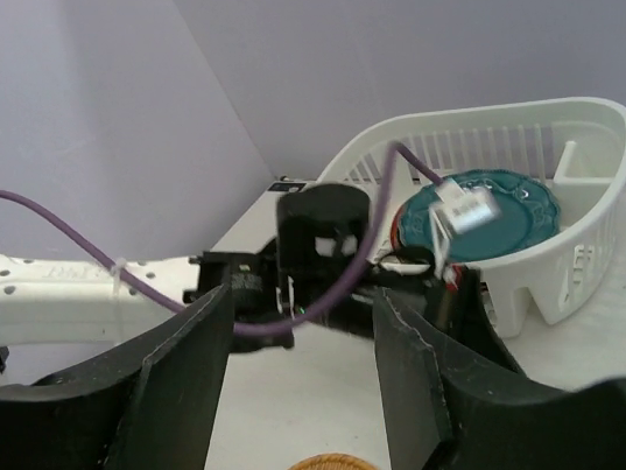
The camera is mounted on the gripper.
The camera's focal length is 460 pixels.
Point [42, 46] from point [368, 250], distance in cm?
75.7

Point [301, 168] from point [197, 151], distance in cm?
24.1

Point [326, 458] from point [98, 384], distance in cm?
49.5

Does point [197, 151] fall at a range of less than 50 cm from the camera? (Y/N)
N

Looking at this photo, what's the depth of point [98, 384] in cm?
6.9

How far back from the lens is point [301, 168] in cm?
109.3

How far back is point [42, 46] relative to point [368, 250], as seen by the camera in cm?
46.5

